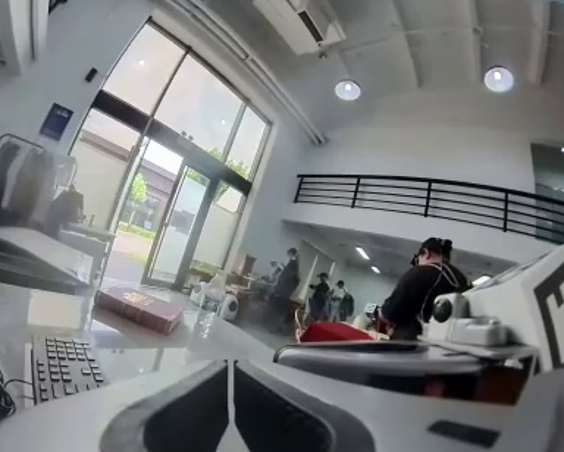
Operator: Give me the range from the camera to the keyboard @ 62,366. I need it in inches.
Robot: Roughly 8.1 inches
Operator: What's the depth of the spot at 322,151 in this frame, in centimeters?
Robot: Roughly 605.0 centimeters
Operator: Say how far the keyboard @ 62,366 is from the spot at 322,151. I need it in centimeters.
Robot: Roughly 640.5 centimeters
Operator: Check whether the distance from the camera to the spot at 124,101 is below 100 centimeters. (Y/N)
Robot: N
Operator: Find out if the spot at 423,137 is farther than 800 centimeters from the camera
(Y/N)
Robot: N
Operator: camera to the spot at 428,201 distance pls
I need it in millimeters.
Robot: Roughly 4317 millimeters
